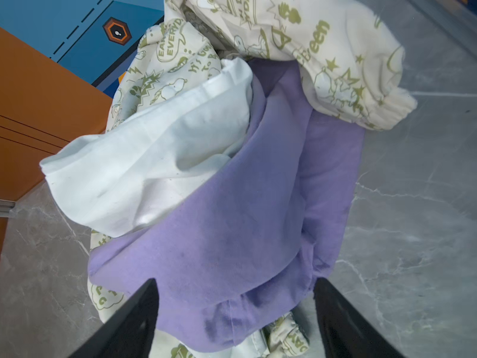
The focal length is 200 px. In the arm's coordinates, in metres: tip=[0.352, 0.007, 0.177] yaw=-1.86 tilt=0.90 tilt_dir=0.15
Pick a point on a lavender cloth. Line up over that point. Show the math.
Lavender cloth: pixel (239, 251)
Where the gripper would land: (282, 269)
Error right in the image ≈ -0.022 m
Error up in the image ≈ 0.013 m
Image right, in the arm's axes = (cos(yaw), sin(yaw)) = (cos(-1.86), sin(-1.86)) = (-0.285, -0.958)
Image up, in the arm's axes = (-sin(yaw), cos(yaw)) = (0.958, -0.285)
Move = error right · image right + error up · image up = -0.022 · (-0.285, -0.958) + 0.013 · (0.958, -0.285) = (0.019, 0.017) m
Goal = tip + move = (0.352, 0.007) + (0.019, 0.017) = (0.371, 0.024) m
Distance to move = √(0.019² + 0.017²) = 0.025 m
Lined up before the move (within 0.02 m)? 0.025 ≥ 0.02, so no
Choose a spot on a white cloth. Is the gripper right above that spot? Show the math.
White cloth: pixel (120, 177)
Where the gripper would land: (282, 269)
Error right in the image ≈ -0.090 m
Error up in the image ≈ 0.063 m
Image right, in the arm's axes = (cos(yaw), sin(yaw)) = (cos(-1.86), sin(-1.86)) = (-0.285, -0.958)
Image up, in the arm's axes = (-sin(yaw), cos(yaw)) = (0.958, -0.285)
Move = error right · image right + error up · image up = -0.090 · (-0.285, -0.958) + 0.063 · (0.958, -0.285) = (0.086, 0.068) m
Goal = tip + move = (0.352, 0.007) + (0.086, 0.068) = (0.438, 0.075) m
Distance to move = √(0.086² + 0.068²) = 0.110 m
Lined up (within 0.02 m)? 0.110 ≥ 0.02, so no
